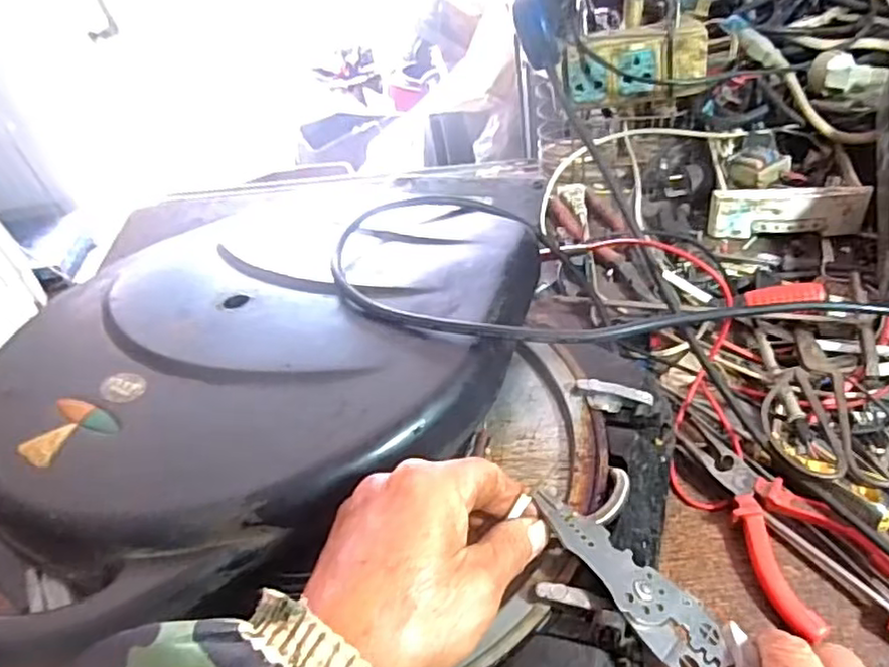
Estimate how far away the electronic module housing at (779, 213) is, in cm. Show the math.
Edges: (708, 215), (868, 209)
Real size ≈ 14.2 cm
Size in pixels = √((868 - 708)² + (215 - 209)²) = 160 px
Focal length ≈ 670 px
Distance from the camera = focal length · real size / size in pixels = 670 · 14.2 / 160 = 59.5 cm
